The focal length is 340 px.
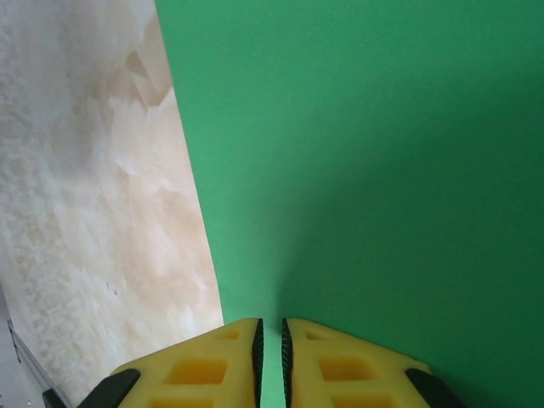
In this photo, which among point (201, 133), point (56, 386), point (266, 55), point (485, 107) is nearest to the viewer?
point (485, 107)

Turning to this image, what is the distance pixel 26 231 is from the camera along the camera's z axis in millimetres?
297

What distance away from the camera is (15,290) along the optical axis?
41.9 cm

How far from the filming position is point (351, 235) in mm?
73

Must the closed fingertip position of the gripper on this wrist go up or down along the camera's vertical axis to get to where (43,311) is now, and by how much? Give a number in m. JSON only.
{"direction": "down", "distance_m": 0.068}

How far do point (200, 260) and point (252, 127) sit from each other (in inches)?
2.14

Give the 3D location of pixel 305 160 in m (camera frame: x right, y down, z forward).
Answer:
(0.008, -0.011, 0.077)

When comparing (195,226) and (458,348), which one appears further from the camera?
(195,226)

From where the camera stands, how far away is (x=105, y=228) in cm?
17.0

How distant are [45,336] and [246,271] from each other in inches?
14.28

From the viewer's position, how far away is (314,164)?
75mm

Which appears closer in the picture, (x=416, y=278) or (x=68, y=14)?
(x=416, y=278)

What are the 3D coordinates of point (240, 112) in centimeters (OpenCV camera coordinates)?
(-0.8, -2.5, 8.7)

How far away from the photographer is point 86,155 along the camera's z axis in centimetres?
16.5

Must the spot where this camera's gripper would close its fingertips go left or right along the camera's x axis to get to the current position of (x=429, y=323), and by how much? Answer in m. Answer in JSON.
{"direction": "right", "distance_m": 0.031}

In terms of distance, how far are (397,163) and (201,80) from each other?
2.38 inches

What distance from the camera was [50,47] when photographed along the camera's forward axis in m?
0.165

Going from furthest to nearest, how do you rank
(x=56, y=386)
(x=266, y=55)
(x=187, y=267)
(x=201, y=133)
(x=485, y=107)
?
1. (x=56, y=386)
2. (x=187, y=267)
3. (x=201, y=133)
4. (x=266, y=55)
5. (x=485, y=107)

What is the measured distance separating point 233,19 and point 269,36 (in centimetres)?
1.3

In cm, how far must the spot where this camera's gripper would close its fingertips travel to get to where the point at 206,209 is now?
4.3

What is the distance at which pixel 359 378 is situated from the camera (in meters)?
0.070

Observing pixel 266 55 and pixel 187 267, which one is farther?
pixel 187 267

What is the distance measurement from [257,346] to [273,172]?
0.143 feet

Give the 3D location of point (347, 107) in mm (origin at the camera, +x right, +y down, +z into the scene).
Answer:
(15, -20, 67)

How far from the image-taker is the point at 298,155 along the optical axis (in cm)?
7.8

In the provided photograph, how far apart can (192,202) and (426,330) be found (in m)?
0.078

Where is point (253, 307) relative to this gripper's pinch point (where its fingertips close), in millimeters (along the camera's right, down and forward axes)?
(-6, -5, 8)
